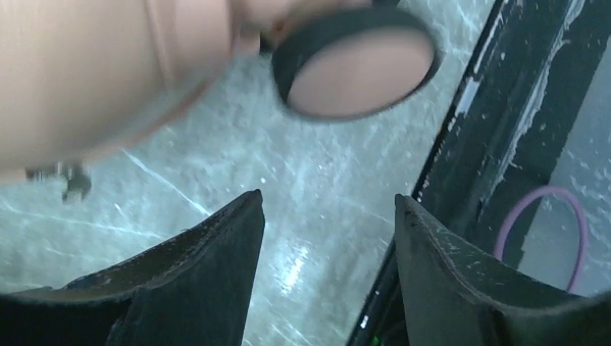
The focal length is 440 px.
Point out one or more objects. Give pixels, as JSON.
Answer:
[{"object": "wheel", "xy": [359, 60]}, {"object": "shell", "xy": [26, 26]}]

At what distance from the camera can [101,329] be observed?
0.06 meters

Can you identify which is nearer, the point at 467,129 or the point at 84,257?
the point at 84,257

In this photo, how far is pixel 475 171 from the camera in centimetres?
36.7

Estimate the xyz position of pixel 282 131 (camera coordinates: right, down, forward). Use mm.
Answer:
(-16, -31, 326)

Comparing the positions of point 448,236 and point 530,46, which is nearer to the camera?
point 448,236

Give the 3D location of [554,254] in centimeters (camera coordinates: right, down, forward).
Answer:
(23.7, 7.8, 40.1)

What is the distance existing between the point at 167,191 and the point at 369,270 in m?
0.17

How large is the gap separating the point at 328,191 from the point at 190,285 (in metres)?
0.26

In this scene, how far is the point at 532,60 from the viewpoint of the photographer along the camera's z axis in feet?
1.18

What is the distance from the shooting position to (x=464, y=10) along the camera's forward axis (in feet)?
1.12

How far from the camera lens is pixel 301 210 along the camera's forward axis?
340 mm

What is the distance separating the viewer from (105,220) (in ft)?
1.02

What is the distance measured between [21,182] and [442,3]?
32.3 cm

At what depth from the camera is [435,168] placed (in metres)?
0.36

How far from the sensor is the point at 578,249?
40.8cm

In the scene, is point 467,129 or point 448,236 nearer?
point 448,236

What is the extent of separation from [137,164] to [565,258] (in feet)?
1.27
